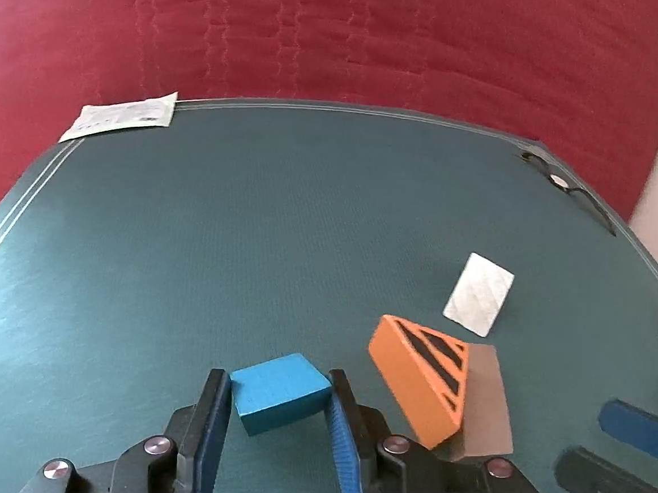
Q1. Suppose the tan block near <488, 400> stays put and the small blue block near <282, 394> is blown toward it. Would the small blue block near <282, 394> drift to the right in the photo?
[A] no
[B] yes
A1. [B]

Q2. When the small blue block near <282, 394> and the tan block near <488, 400> are slid together sideways, which edge of the tan block near <488, 400> makes contact, left or right?
[A] left
[B] right
A2. [A]

Q3. If the camera had to face the white wedge squarely, which way would it rotate, right or left?
[A] left
[B] right
A3. [B]

Q4. Would a gripper nudging the white wedge straight to the image's vertical midline push it left or right?
[A] right
[B] left
A4. [B]

Q5. With one ping from a sonar on the camera, would it pick up the echo off the small blue block near <282, 394> before the one off the white wedge?
[A] yes
[B] no
A5. [A]

